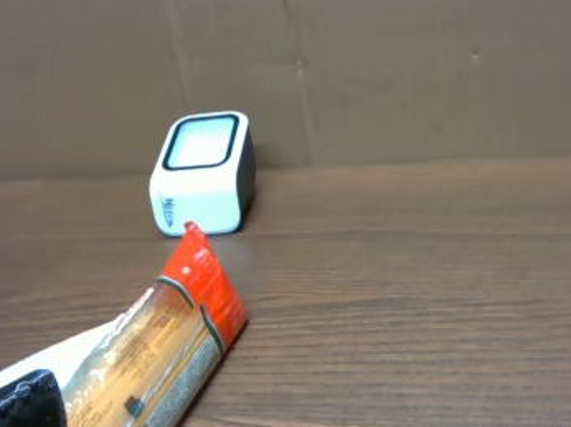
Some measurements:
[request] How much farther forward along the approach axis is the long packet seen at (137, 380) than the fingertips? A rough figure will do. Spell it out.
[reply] sixteen centimetres
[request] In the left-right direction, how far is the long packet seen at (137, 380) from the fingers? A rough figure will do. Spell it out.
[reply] left by ten centimetres
